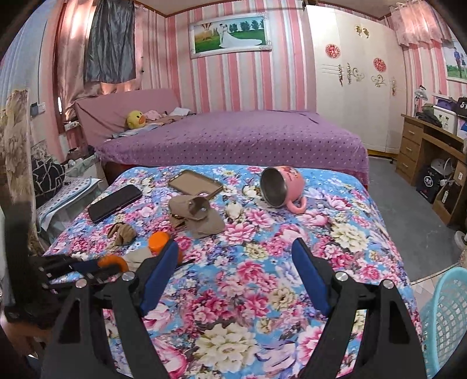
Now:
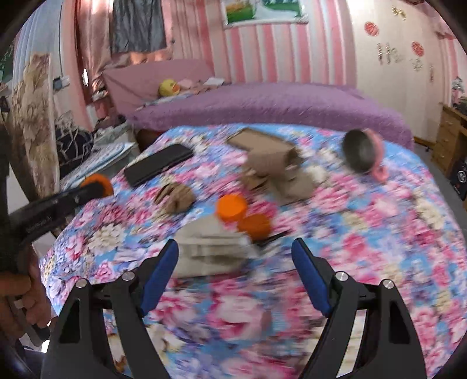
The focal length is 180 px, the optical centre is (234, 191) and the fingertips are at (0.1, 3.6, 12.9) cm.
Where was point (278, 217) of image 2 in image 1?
[191, 248]
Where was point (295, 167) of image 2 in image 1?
[205, 209]
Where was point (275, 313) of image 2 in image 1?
[177, 316]
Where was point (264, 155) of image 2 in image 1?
[178, 203]
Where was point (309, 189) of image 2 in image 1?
[219, 226]
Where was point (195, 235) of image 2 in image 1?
[131, 261]
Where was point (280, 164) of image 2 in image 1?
[186, 210]
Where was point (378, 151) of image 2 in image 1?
[291, 186]
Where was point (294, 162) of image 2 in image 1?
[205, 206]
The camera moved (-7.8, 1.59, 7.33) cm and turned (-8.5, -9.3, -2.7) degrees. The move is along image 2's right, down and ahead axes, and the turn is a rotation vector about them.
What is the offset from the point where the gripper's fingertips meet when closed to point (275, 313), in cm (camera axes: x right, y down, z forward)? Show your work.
Same point in image 1: (177, 316)
Lens distortion: too large to triangulate
Depth by eye ≈ 11.9 cm
Right of the camera ≈ 3.4 cm
Down from the camera ≈ 10.0 cm
Offset = (right, down, depth) - fingertips = (3.4, 10.0, 11.9) - (0.1, 3.6, 12.9) = (3.3, 6.4, -1.0) cm
Would the fingertips close on that exact spot? no
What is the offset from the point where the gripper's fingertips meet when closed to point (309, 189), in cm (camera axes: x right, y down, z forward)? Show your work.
Same point in image 1: (219, 226)
Lens distortion: too large to triangulate
Depth by eye ≈ 21.8 cm
Right of the camera ≈ 9.8 cm
Down from the camera ≈ -0.2 cm
Offset = (right, down, depth) - fingertips = (9.8, -0.2, 21.8) - (0.1, 3.6, 12.9) = (9.7, -3.8, 8.9) cm
Would the fingertips close on that exact spot? no
